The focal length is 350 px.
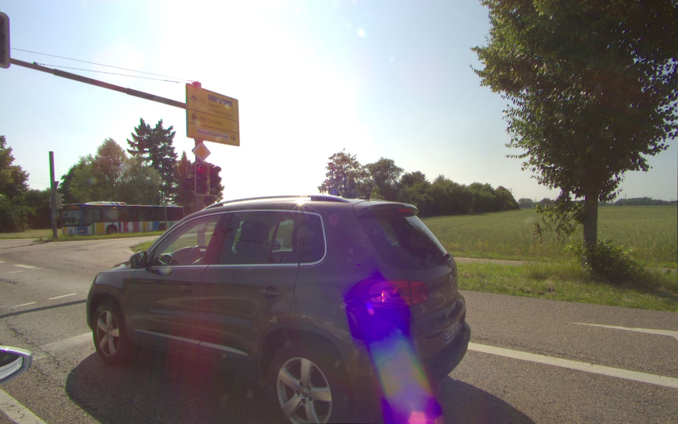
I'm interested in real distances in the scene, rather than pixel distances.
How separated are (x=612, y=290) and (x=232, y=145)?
45.2ft

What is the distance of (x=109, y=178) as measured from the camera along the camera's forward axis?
140ft

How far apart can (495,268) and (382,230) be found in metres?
8.43

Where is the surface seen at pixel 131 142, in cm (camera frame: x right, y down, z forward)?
(-3609, -1262, 6004)

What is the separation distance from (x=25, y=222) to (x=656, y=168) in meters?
67.4

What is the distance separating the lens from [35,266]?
1113 cm

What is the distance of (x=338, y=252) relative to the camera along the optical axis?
2361 millimetres

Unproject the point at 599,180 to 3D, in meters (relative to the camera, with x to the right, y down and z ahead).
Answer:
(5.86, -0.82, 7.80)

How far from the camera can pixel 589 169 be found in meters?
7.66

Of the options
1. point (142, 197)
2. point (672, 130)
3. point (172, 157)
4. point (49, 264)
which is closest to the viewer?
point (672, 130)

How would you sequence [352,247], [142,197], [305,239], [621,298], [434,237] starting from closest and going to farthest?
1. [352,247]
2. [305,239]
3. [434,237]
4. [621,298]
5. [142,197]

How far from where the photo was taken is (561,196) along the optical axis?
8.51m

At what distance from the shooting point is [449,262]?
8.93 ft

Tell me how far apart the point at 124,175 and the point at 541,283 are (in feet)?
163

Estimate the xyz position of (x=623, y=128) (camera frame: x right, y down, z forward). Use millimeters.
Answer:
(6059, -1848, 7394)

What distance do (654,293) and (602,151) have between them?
2941 millimetres

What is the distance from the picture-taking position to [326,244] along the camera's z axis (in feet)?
7.94

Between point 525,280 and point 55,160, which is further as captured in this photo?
point 55,160

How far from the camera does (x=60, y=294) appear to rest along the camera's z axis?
7.14 metres

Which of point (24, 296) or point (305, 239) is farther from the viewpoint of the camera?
point (24, 296)

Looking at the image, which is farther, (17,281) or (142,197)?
(142,197)

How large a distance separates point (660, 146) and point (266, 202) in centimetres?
925

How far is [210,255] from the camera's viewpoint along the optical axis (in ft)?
9.77
